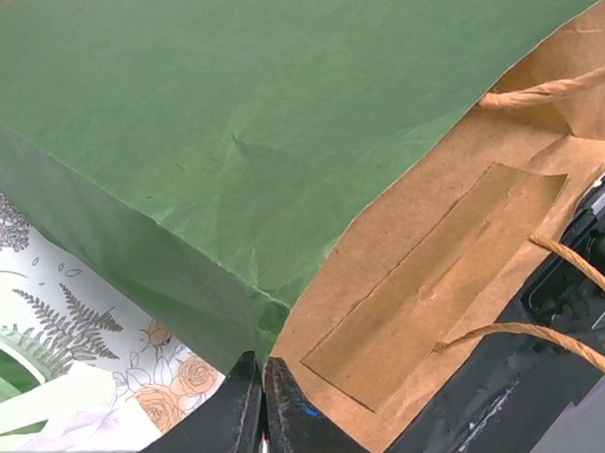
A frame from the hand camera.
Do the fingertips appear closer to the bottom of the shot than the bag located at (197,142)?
Yes.

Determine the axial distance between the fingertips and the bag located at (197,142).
The forward offset of the bag located at (197,142) from the gripper's fingertips along the tool axis is 4.3 cm.

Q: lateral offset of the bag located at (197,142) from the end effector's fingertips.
For the fingers to line up with the bag located at (197,142), the hand should shift 1.8 cm to the left.

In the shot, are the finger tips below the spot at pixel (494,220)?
Yes.

